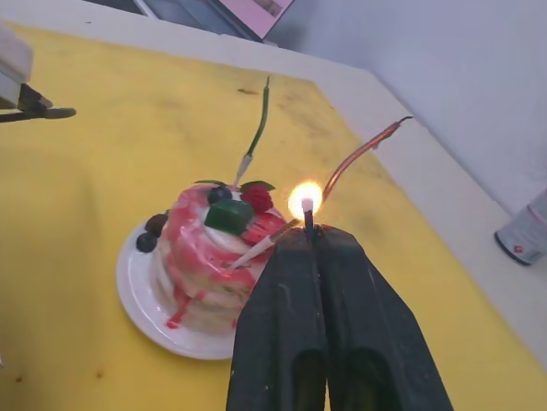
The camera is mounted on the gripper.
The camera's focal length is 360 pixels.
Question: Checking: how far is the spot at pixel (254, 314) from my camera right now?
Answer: Measured from the camera, the spot at pixel (254, 314) is 0.066 m away.

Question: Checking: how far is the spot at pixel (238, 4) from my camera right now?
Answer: Measured from the camera, the spot at pixel (238, 4) is 1.116 m away.

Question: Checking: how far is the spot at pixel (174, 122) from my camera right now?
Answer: Measured from the camera, the spot at pixel (174, 122) is 0.375 m away.

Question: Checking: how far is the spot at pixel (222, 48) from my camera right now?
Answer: Measured from the camera, the spot at pixel (222, 48) is 0.603 m away.

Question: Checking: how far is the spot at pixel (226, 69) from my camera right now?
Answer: Measured from the camera, the spot at pixel (226, 69) is 0.512 m away.

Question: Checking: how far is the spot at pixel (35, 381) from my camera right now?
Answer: Measured from the camera, the spot at pixel (35, 381) is 0.181 m away.

